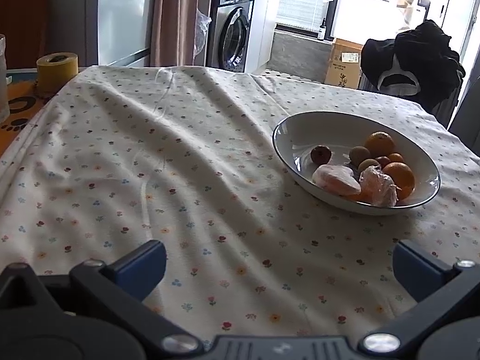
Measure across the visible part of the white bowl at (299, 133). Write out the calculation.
True size ≈ 20.1 cm
Opposite edges: (273, 134), (436, 193)
Apparent size = √((436 - 273)² + (193 - 134)²) = 173 px
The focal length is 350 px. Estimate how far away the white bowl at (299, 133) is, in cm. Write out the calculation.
Depth = focal length · true size / apparent size = 350 · 20.1 / 173 = 40.7 cm
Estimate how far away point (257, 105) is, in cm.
55.0
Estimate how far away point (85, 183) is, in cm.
32.1
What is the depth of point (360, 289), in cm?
27.0
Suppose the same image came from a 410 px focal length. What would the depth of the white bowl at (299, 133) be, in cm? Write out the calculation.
Depth = focal length · true size / apparent size = 410 · 20.1 / 173 = 47.6 cm
